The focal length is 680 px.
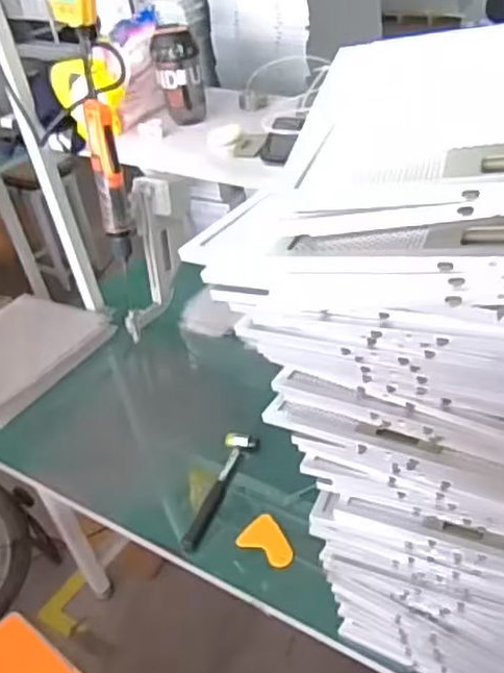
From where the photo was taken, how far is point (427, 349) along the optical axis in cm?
52.0

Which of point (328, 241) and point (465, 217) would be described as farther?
point (328, 241)

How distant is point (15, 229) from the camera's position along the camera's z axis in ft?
8.81

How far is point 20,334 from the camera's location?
1555 millimetres

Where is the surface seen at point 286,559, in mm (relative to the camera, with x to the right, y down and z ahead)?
(56, 346, 1037)

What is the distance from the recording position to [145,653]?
1881 millimetres

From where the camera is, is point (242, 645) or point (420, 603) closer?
point (420, 603)

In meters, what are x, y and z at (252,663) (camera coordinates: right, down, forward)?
(0.004, 0.785, 1.610)

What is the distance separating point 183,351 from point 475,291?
1657mm

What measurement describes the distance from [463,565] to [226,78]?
1.24 meters

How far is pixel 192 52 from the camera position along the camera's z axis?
1.22 m

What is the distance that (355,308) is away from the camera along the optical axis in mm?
518

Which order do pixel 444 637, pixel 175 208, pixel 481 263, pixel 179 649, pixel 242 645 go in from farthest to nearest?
pixel 179 649 > pixel 242 645 > pixel 175 208 > pixel 444 637 > pixel 481 263

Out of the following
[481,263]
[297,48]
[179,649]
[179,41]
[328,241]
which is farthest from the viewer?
[179,649]

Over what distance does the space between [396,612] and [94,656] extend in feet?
3.99

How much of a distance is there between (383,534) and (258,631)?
1.04 metres

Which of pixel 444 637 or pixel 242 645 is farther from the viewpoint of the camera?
pixel 242 645

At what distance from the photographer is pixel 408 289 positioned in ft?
1.57

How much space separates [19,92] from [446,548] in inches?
43.54

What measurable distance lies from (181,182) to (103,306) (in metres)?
0.67

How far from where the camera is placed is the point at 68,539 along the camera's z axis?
177.0cm

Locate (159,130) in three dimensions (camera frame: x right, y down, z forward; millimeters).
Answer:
(-159, -364, 1262)

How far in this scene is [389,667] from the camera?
0.89m
